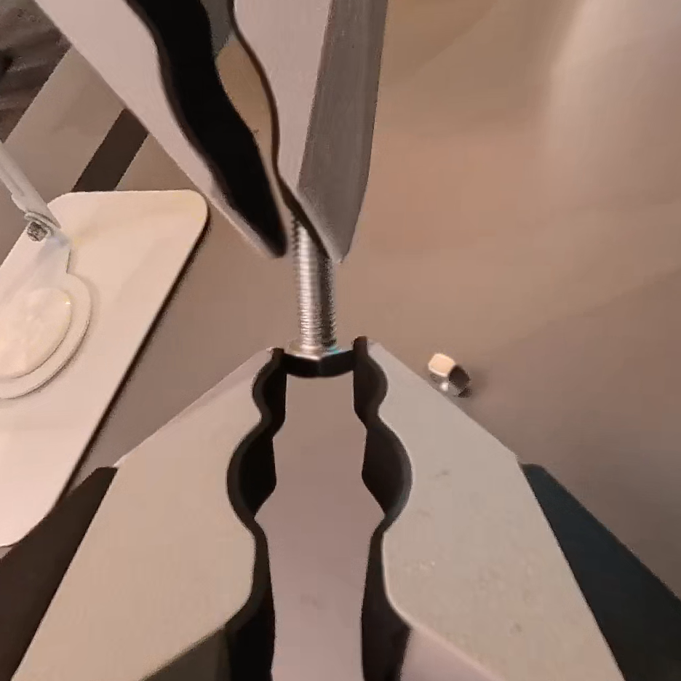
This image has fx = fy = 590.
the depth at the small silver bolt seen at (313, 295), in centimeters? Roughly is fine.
Approximately 13 centimeters
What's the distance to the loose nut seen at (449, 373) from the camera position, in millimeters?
Approximately 218 millimeters
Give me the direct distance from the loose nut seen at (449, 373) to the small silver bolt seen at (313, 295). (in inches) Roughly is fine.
Approximately 4 inches
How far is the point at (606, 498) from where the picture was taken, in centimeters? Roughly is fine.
Approximately 19 centimeters
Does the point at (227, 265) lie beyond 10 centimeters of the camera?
Yep
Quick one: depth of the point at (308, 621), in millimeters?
Approximately 200 millimeters
